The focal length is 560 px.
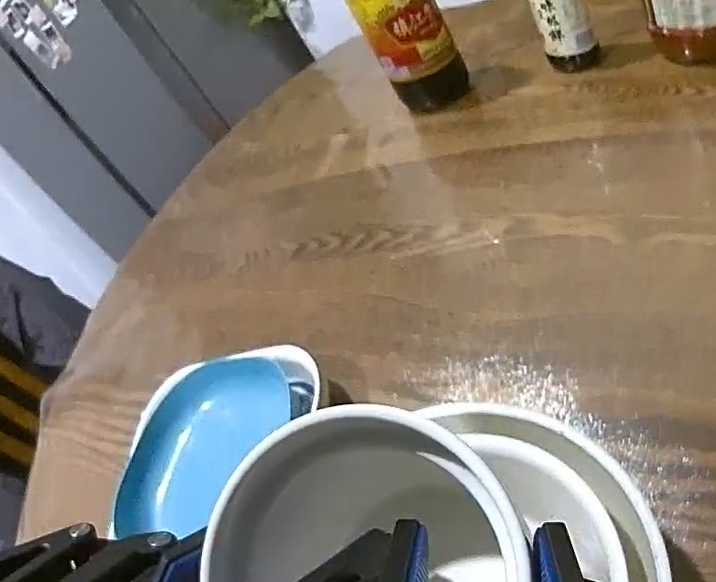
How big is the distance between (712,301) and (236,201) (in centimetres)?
42.9

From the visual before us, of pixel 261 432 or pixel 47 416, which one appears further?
pixel 47 416

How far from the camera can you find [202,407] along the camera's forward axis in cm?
33.0

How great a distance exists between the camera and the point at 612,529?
0.133 metres

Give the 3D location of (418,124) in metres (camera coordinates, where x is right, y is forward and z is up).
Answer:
(0.045, 0.457, 0.141)

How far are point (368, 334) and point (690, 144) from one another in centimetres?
23.1

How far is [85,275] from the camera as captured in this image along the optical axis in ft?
6.266

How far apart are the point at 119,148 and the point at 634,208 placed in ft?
4.708

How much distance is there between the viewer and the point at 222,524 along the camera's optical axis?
13.1 centimetres

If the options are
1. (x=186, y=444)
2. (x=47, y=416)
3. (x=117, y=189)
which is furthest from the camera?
(x=117, y=189)

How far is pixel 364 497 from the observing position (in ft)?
0.461

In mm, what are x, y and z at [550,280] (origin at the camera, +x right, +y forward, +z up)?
(100, 281, 7)

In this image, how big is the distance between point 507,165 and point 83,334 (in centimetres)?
45.3

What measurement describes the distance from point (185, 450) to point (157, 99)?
1.138 meters

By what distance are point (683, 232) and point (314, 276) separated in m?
0.236

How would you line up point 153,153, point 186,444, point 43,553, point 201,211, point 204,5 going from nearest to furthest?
point 43,553 → point 186,444 → point 201,211 → point 204,5 → point 153,153

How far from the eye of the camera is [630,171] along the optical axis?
0.998 feet

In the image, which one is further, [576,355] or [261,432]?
[261,432]

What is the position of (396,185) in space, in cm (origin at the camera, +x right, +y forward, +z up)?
(2.6, 40.9, 7.8)

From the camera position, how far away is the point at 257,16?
134.8cm

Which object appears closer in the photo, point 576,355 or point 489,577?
point 489,577

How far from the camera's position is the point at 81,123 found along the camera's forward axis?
53.94 inches

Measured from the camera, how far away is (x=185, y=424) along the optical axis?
330 millimetres
